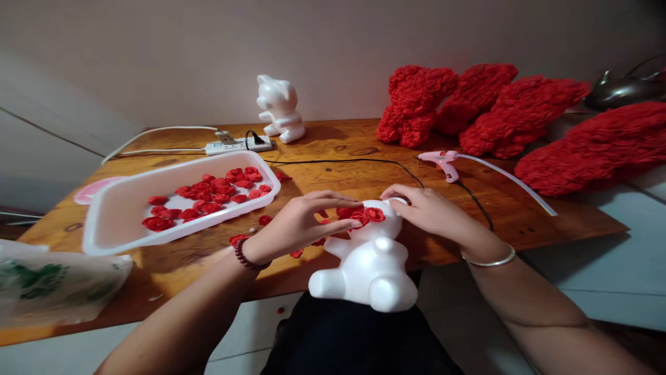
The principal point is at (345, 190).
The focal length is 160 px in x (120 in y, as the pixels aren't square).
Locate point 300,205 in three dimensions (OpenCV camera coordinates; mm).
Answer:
(-54, 24, 197)

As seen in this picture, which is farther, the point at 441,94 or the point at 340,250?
the point at 441,94

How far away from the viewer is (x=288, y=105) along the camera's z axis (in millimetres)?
437

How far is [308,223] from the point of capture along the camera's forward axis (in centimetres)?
19.4

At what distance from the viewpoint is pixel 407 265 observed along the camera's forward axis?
0.284 meters

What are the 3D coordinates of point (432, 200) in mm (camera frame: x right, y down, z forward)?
(119, 20, 224)

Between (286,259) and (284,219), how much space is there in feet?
0.497

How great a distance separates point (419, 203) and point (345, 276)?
0.161 metres

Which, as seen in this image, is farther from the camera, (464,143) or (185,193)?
(464,143)

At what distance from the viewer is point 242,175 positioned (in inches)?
15.52

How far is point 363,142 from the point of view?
1.783ft

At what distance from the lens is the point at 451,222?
0.681 ft

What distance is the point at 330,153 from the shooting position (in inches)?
19.48

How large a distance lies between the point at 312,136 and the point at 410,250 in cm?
52.2

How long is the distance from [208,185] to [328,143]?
0.355 meters

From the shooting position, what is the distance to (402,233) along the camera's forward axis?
13.20 inches

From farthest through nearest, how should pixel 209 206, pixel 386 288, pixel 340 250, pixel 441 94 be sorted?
pixel 441 94
pixel 209 206
pixel 340 250
pixel 386 288

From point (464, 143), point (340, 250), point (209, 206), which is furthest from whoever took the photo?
point (464, 143)

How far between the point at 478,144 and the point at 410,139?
192 millimetres

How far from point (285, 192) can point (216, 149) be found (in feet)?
0.881

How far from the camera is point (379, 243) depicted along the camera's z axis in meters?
0.199

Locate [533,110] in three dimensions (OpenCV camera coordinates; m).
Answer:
(0.420, -0.234, 0.366)

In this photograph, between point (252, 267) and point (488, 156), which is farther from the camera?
point (488, 156)
